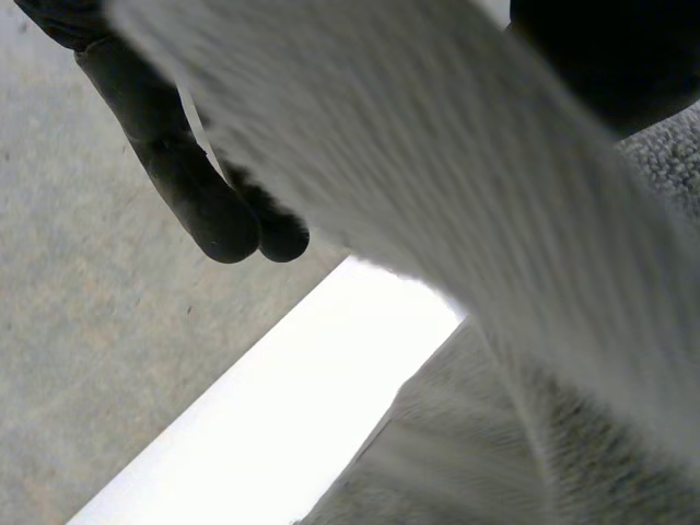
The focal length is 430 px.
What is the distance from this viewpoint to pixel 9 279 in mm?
493

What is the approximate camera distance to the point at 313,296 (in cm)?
64.2

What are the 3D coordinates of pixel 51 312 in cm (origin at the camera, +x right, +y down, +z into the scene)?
(-36.0, 5.6, 51.2)

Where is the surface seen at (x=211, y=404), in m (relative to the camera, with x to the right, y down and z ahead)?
(-0.175, 0.173, 0.536)

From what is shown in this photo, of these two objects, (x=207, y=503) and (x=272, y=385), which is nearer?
(x=207, y=503)

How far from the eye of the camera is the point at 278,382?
1.518ft

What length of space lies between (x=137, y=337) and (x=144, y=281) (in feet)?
0.240

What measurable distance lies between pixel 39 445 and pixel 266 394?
0.289 m

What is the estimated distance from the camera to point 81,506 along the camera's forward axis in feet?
1.700

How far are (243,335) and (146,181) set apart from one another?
250 millimetres

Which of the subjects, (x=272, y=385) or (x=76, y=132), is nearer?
(x=272, y=385)

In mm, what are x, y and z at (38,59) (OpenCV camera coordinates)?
(-378, -250, 516)

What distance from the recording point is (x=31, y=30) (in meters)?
0.513

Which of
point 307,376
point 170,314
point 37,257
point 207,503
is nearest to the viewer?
point 207,503

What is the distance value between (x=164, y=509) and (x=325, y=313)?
267mm

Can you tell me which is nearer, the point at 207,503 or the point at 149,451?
the point at 207,503

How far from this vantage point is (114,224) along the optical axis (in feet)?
1.800

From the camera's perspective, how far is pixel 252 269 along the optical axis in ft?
2.088

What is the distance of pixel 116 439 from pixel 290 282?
0.308 metres

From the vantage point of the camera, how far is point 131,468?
52.5 centimetres

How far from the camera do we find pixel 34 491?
498 millimetres

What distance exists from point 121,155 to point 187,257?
0.155 meters

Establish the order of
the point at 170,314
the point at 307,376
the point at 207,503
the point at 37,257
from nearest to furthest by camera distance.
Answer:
1. the point at 207,503
2. the point at 307,376
3. the point at 37,257
4. the point at 170,314
